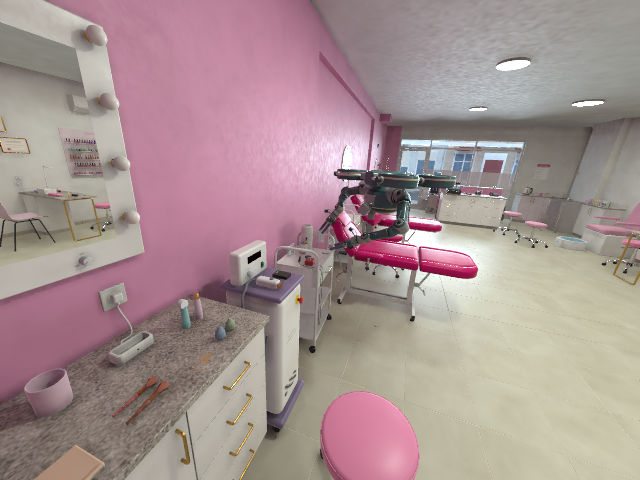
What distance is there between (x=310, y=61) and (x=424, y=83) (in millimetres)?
2662

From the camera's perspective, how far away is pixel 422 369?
1.973 meters

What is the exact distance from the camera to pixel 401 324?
8.251 feet

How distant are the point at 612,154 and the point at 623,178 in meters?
0.683

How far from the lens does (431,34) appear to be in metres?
2.478

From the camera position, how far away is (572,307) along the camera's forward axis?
2.997 metres

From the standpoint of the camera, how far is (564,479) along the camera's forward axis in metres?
1.312

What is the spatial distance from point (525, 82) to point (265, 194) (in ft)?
14.640

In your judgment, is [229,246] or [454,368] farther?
[454,368]

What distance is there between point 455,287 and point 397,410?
2.745 metres

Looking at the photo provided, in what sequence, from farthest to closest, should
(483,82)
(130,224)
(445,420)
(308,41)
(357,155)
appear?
(357,155), (483,82), (308,41), (445,420), (130,224)

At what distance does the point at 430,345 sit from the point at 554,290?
100.33 inches

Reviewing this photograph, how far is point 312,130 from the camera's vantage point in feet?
8.183

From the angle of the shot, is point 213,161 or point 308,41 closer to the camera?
point 213,161

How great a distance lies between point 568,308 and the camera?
2.970 metres

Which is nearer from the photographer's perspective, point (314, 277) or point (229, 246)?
point (229, 246)

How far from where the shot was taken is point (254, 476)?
4.133 ft

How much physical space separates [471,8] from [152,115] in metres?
2.635

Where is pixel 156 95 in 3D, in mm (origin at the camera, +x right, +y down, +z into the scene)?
(-655, -579, 980)

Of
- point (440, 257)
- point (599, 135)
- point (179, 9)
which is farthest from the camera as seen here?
point (599, 135)

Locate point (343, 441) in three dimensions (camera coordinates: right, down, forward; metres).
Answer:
(0.089, 0.763, 0.926)

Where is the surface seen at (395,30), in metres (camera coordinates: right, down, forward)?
(0.753, -2.090, 2.438)

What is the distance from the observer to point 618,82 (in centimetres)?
350.3
